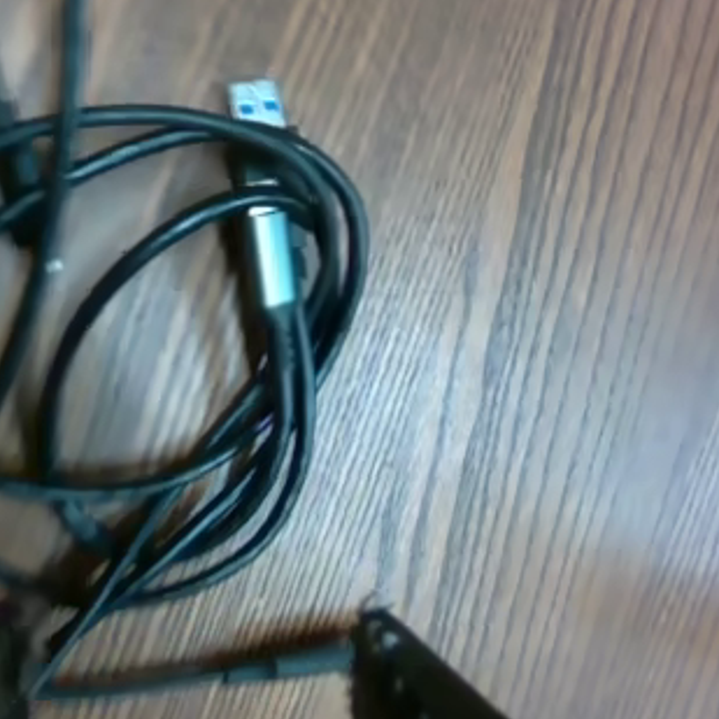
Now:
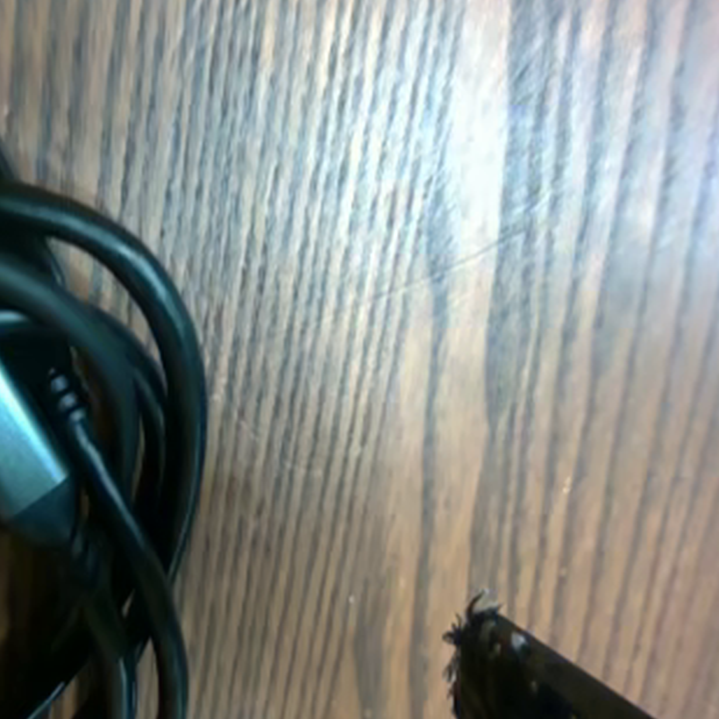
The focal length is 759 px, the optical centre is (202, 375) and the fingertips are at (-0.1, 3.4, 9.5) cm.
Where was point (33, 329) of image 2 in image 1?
[305, 214]
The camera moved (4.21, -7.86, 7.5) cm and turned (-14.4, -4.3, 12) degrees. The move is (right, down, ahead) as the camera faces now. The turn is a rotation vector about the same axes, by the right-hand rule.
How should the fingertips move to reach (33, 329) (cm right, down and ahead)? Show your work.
In image 1: (305, 214)
Lens distortion: small
With the camera's turn undone = (305, 214) rotated by (14.4, 4.3, -12) degrees = (315, -31)
Shift in y = -31 − 329 = -360 px
Pixels from centre = -31 − 375 = -406 px
Depth = (focal length × move down − pixels from centre × move ahead) / shift = (759 × (-7.86) − (-406) × 7.5) / (-360) = (-5965.74 − (-3045)) / (-360) = -2920.74 / (-360) = 8.1 cm
Right of the camera = (x − centre x) × depth / focal length = (33 − 202) × 8.1 / 759 = -1.8 cm
Down from the camera = (y − centre y) × depth / focal length = (329 − 375) × 8.1 / 759 = -0.5 cm
Offset = (right, down, depth) − fingertips = (-1.8, -0.5, 8.1) − (-0.1, 3.4, 9.5) = (-1.7, -3.9, -1.4) cm
Between the fingers? no
